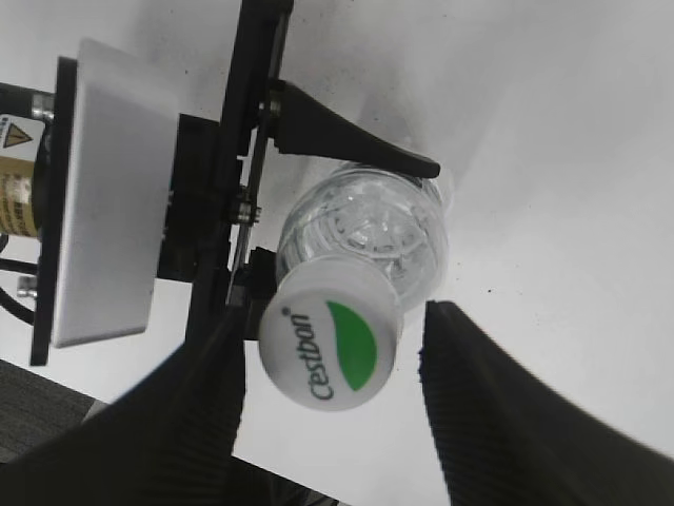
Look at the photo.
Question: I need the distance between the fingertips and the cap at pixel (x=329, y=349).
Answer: 1.6 cm

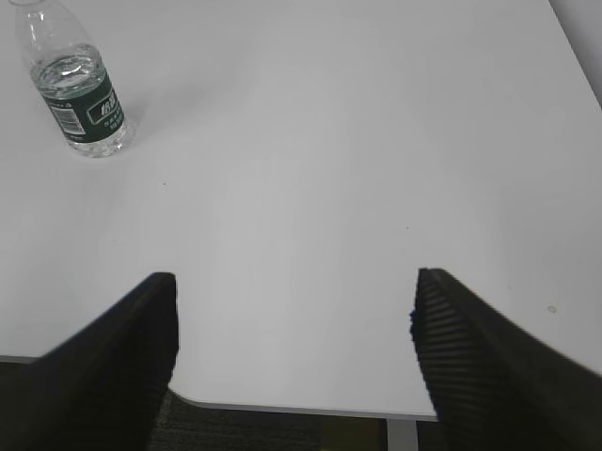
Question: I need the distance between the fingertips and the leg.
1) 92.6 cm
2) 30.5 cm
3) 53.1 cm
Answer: 2

